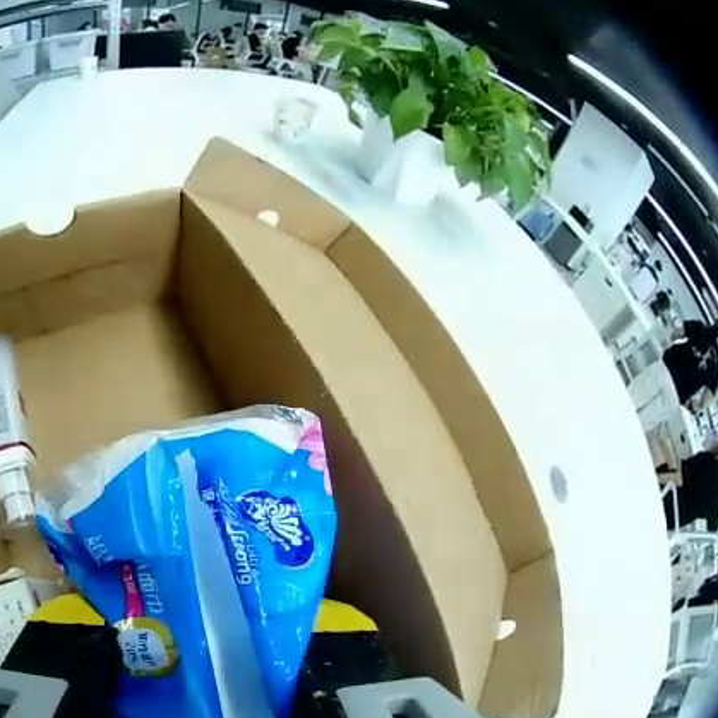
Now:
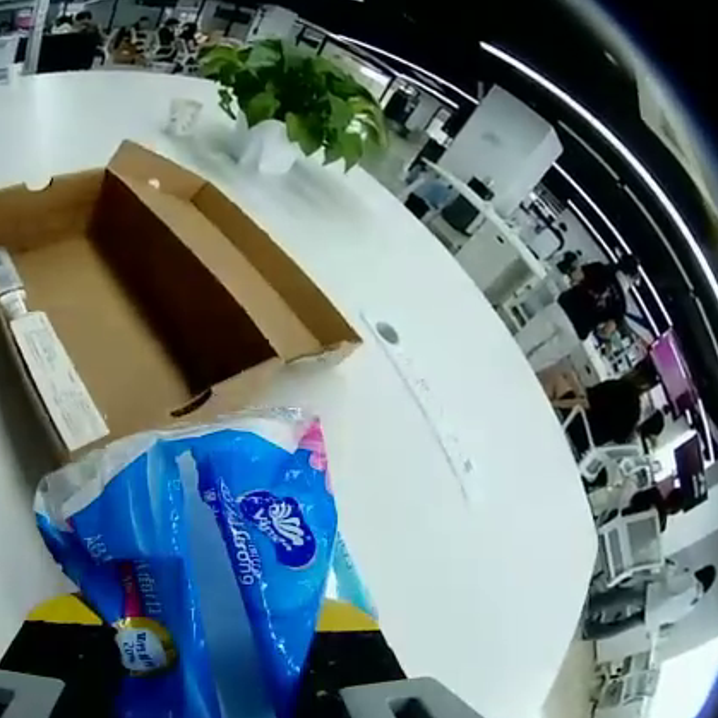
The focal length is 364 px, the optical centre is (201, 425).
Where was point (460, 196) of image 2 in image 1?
[563, 226]
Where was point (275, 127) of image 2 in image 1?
[423, 142]
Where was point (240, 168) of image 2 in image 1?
[374, 194]
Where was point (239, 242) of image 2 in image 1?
[402, 337]
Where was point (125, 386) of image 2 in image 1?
hidden
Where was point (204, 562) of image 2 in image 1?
moved
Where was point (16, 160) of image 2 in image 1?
[68, 167]
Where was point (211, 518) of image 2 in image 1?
moved
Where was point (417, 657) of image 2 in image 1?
out of view
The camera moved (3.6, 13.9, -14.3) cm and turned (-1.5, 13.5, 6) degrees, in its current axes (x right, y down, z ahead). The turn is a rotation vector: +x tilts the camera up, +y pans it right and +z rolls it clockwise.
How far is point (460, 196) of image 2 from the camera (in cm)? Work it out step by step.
Match in image 1: (563, 226)
Lens distortion: too large to triangulate
Estimated depth: about 246.8 cm
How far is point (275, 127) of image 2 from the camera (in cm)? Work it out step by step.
Match in image 1: (423, 142)
Lens distortion: too large to triangulate
Estimated depth: about 48.6 cm
